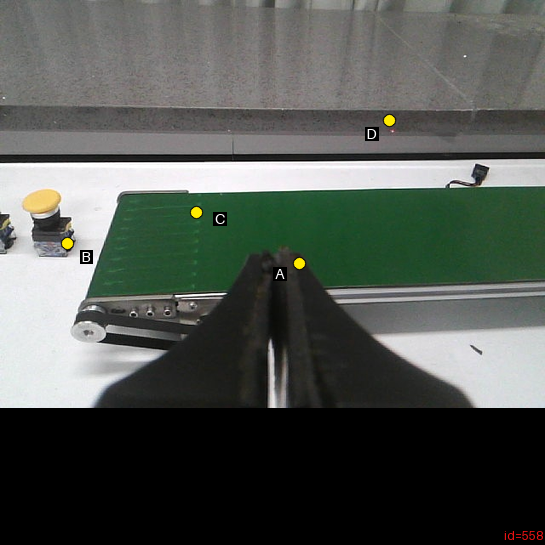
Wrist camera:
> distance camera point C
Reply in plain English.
The camera is 463 mm from point C.
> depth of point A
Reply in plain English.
105 mm or so.
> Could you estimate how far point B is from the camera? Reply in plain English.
495 mm, roughly.
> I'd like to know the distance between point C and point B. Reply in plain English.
roughly 163 mm
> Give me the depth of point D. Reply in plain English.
Approximately 655 mm.
